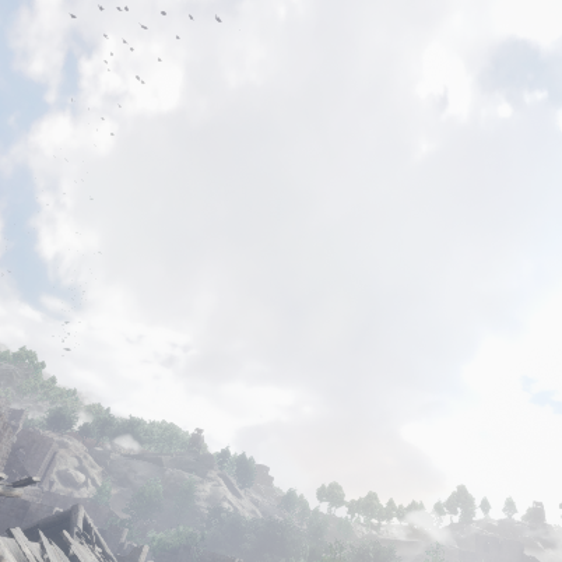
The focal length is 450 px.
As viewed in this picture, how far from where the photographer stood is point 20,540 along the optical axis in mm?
9940

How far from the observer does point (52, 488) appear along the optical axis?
2622 inches

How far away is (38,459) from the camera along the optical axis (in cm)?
5534

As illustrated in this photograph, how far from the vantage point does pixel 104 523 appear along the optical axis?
54122 millimetres

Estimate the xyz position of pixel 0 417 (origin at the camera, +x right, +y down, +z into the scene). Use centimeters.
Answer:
(-2148, 1071, 3354)

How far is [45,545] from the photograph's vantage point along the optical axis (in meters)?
10.9

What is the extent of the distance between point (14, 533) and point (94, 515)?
53387 millimetres

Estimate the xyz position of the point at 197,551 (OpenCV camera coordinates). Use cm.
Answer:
(-760, 2493, 3916)

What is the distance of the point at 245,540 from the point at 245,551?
1.65 meters

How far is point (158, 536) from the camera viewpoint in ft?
130

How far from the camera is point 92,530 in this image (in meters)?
15.6

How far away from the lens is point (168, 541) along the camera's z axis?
4017cm

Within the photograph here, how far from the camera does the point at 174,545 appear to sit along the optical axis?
40383 millimetres

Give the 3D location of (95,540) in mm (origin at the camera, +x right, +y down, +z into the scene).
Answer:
(-7030, 9954, 16315)
